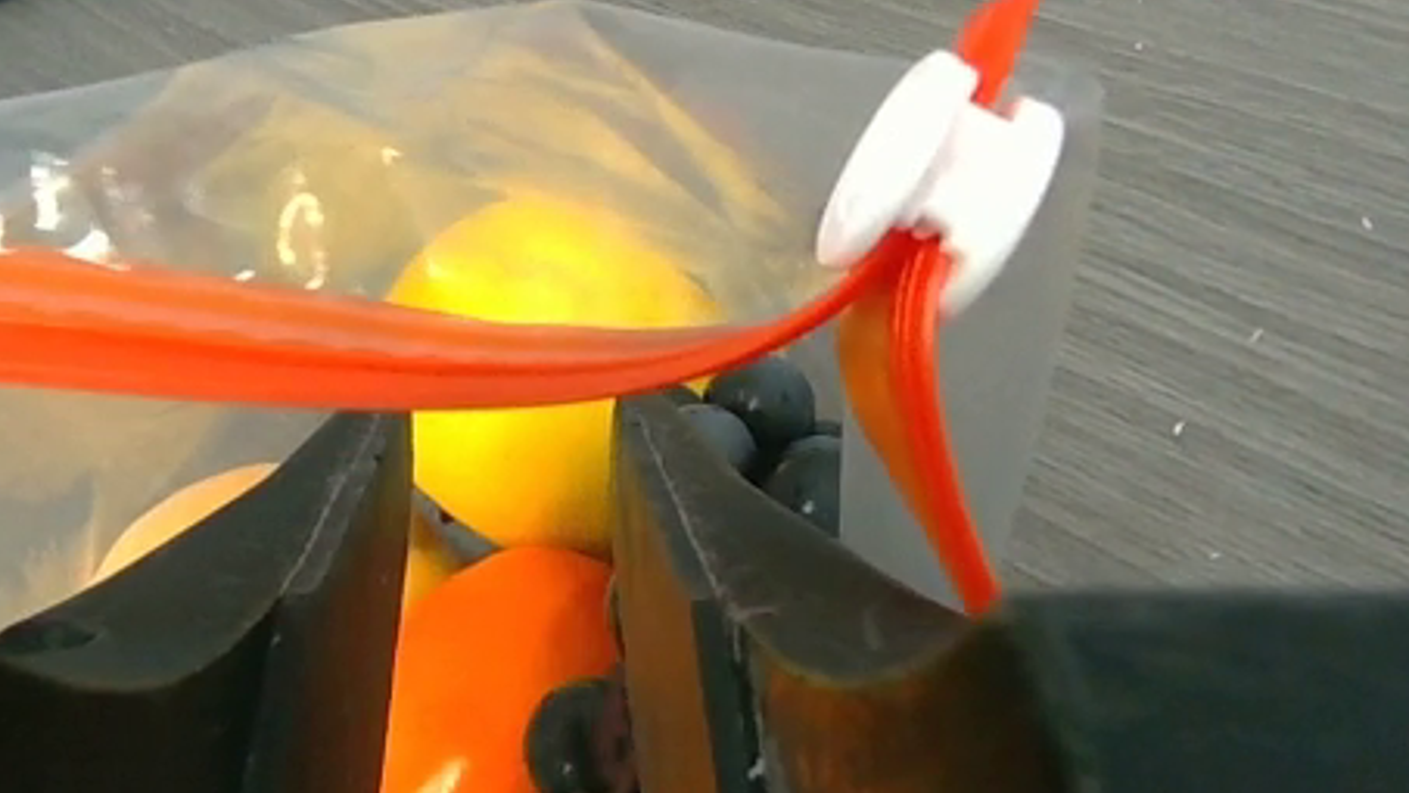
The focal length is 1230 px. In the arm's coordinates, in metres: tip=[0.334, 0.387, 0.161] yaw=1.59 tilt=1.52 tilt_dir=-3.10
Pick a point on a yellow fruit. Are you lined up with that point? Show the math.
Yellow fruit: pixel (524, 477)
Going straight down, the gripper lands at: (758, 729)
Gap right in the picture ≈ -0.026 m
Gap up in the picture ≈ 0.032 m
Picture right, in the arm's axes = (cos(yaw), sin(yaw)) = (cos(1.59), sin(1.59)) = (-0.019, 1.000)
Picture up, in the arm's axes = (-sin(yaw), cos(yaw)) = (-1.000, -0.019)
Move = gap right × picture right + gap up × picture up = -0.026 × (-0.019, 1.000) + 0.032 × (-1.000, -0.019) = (-0.032, -0.027) m
Goal = tip + move = (0.334, 0.387) + (-0.032, -0.027) = (0.302, 0.360) m
Distance to move = √((-0.032)² + (-0.027)²) = 0.042 m
Lined up (within 0.02 m)? 0.042 ≥ 0.02, so no
